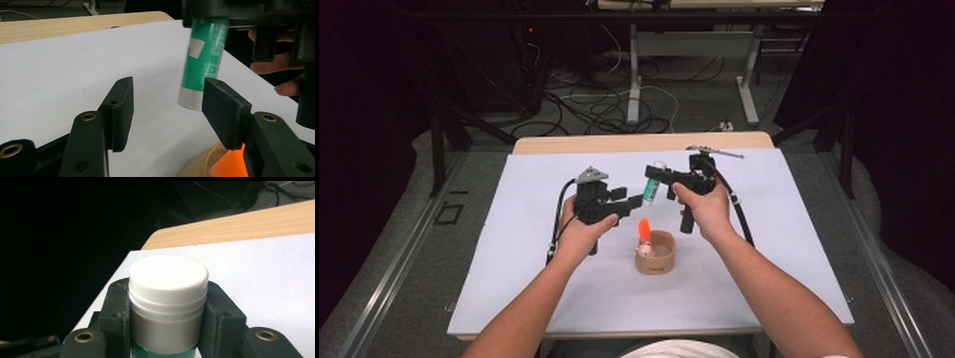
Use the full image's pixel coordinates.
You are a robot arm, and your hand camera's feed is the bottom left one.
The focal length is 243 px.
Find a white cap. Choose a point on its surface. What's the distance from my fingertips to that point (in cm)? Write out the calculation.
Where the fingertips would meet: at (160, 297), depth ~ 11.2 cm
White cap: at (169, 289), depth ~ 7.5 cm
Ahead = object depth - fingertip depth = 7.5 - 11.2 = -3.7 cm
Right of the fingertips ~ 0.0 cm
Down from the fingertips ~ -0.5 cm
Straight-line distance = sqrt(ahead**2 + right**2 + down**2) = sqrt((-3.7)**2 + 0.0**2 + (-0.5)**2) = 3.7 cm
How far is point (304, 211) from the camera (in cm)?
35.4
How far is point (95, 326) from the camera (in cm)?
7.7
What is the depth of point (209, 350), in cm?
8.0
